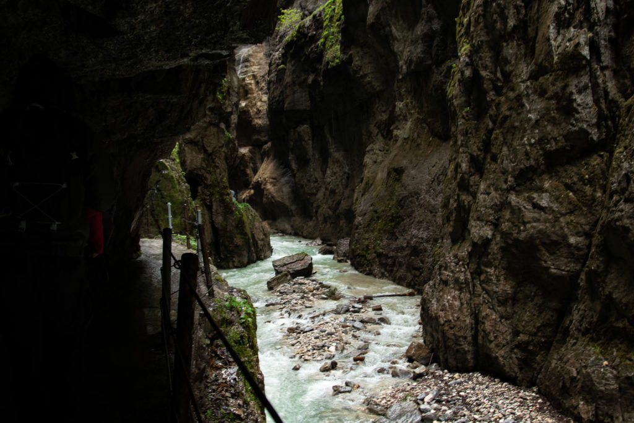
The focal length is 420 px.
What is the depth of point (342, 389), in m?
6.977
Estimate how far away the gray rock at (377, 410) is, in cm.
619.1
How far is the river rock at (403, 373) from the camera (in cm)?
734.0
